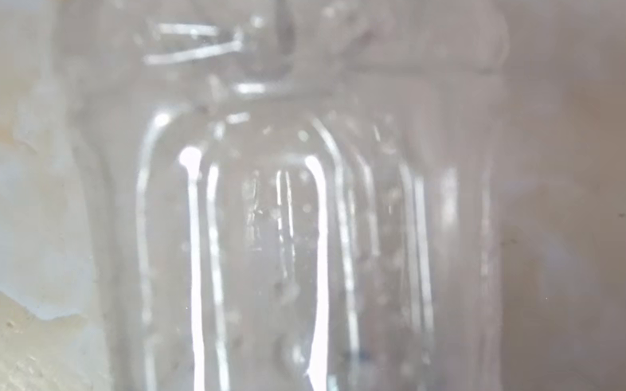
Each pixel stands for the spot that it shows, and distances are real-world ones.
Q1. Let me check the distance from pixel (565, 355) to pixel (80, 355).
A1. 5.7 inches.

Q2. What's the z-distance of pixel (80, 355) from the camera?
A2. 6.4 inches.

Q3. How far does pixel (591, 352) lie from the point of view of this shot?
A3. 6.2 inches.

